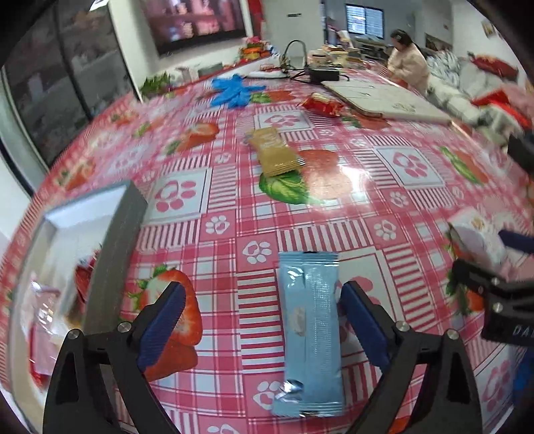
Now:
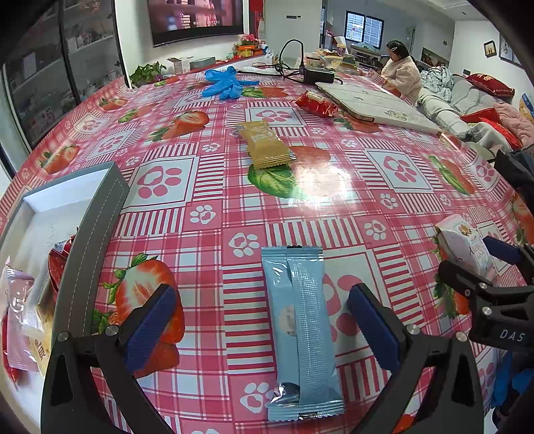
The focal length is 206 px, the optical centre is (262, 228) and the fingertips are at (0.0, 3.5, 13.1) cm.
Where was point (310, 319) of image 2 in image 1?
[319, 321]
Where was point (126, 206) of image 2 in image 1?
[146, 221]
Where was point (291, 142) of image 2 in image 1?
[300, 147]
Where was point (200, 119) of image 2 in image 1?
[210, 130]
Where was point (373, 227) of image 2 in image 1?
[383, 227]
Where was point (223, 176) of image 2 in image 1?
[236, 186]
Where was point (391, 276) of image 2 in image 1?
[402, 276]
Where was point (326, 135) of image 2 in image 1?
[335, 136]
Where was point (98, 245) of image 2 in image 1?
[121, 258]
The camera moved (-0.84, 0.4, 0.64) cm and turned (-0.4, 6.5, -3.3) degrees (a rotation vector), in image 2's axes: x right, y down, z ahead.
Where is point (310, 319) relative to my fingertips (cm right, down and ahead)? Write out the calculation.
Match in image 1: (319, 321)
Lens distortion: large, but it has little effect on this depth
Corrected for the turn = (319, 321) rotated by (0.4, -6.5, 3.3) degrees = (289, 320)
Disparity in x = 289 − 310 = -21 px
Pixels from centre = 289 − 262 = 27 px
Depth = (focal length × move right − pixels from centre × move ahead) ÷ disparity = (206 × (-0.84) − 27 × 0.64) ÷ (-21) = (-173.04 − 17.28) ÷ (-21) = -190.32 ÷ (-21) = 9.1 cm
Right of the camera ≈ 2.3 cm
Down from the camera ≈ 4.4 cm
Offset = (right, down, depth) − fingertips = (2.3, 4.4, 9.1) − (0.0, 3.5, 13.1) = (2.3, 0.9, -4.0) cm
Would closing now pinch that exact spot? maybe
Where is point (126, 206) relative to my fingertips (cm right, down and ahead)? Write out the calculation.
Match in image 1: (146, 221)
Lens distortion: too large to triangulate
Depth ≈ 14.9 cm
Right of the camera ≈ -11.7 cm
Down from the camera ≈ -1.9 cm
Offset = (right, down, depth) − fingertips = (-11.7, -1.9, 14.9) − (0.0, 3.5, 13.1) = (-11.7, -5.4, 1.8) cm
Would closing now pinch that exact spot? no
